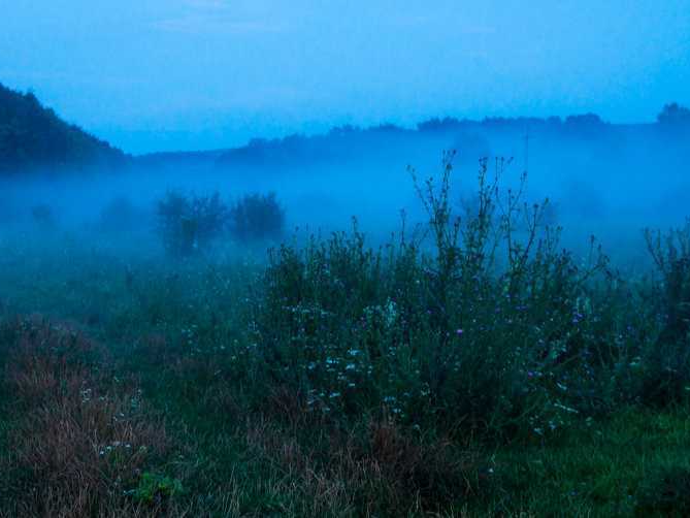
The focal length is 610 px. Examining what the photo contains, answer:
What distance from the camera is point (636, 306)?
7.50m

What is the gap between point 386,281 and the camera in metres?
6.61

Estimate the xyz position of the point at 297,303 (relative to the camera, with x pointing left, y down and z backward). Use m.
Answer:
(0.51, 0.46, -6.31)

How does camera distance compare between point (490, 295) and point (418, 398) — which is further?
point (490, 295)

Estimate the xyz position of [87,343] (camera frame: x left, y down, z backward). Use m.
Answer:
(3.16, 1.04, -7.07)

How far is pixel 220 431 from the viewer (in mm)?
4505

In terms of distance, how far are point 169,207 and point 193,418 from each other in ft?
65.3

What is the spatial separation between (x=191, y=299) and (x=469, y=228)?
6129 millimetres

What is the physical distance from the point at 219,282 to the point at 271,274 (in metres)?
5.47

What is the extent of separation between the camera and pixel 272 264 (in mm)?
6738

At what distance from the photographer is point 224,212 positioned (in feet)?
83.8

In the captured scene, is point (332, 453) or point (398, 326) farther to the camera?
point (398, 326)

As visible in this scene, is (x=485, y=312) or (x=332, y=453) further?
(x=485, y=312)

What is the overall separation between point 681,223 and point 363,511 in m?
40.2

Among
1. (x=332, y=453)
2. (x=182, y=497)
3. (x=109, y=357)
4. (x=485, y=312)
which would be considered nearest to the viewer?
(x=182, y=497)

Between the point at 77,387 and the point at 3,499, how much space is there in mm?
1966

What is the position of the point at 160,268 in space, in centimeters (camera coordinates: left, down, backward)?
(475, 25, -1509)

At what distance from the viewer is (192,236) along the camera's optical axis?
1838 cm

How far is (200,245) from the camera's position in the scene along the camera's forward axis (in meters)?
19.7

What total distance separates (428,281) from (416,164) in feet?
236

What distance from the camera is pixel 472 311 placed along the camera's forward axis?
16.1 ft

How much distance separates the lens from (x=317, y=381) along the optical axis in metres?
5.15

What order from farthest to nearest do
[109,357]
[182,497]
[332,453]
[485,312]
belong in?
[109,357] → [485,312] → [332,453] → [182,497]
